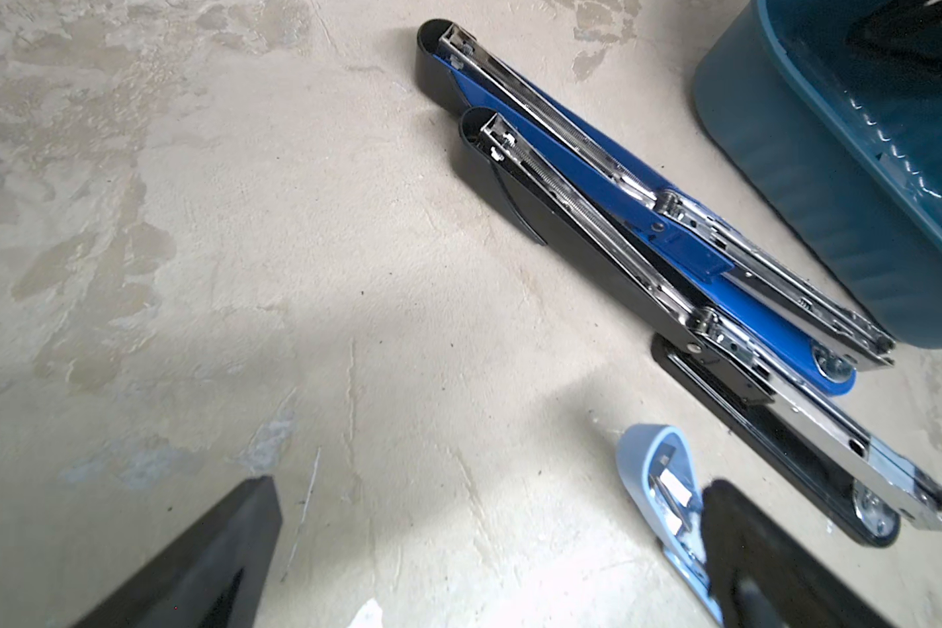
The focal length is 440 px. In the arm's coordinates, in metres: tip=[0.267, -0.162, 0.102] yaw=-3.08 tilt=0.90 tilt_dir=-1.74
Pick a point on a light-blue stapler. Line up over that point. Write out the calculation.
Light-blue stapler: pixel (658, 466)
Where the gripper would land: (417, 484)
Gap right in the picture ≈ 0.090 m
Gap up in the picture ≈ 0.006 m
Picture right, in the arm's axes = (cos(yaw), sin(yaw)) = (cos(-3.08), sin(-3.08)) = (-0.998, -0.062)
Picture up, in the arm's axes = (-sin(yaw), cos(yaw)) = (0.062, -0.998)
Move = gap right × picture right + gap up × picture up = 0.090 × (-0.998, -0.062) + 0.006 × (0.062, -0.998) = (-0.089, -0.012) m
Target = tip + move = (0.267, -0.162) + (-0.089, -0.012) = (0.178, -0.174) m
Length of the move = √((-0.089)² + (-0.012)²) = 0.090 m
Lined up before moving (within 0.02 m)? 0.090 ≥ 0.02, so no
